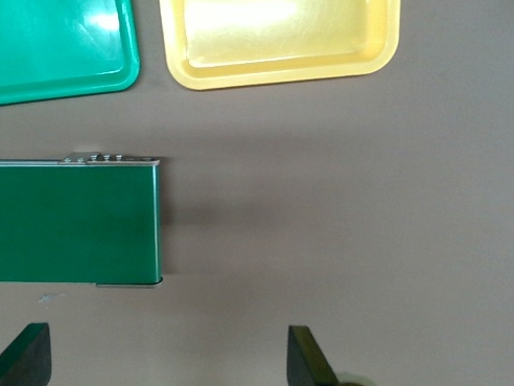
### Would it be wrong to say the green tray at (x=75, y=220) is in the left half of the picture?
no

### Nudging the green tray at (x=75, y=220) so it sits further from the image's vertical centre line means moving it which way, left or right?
left

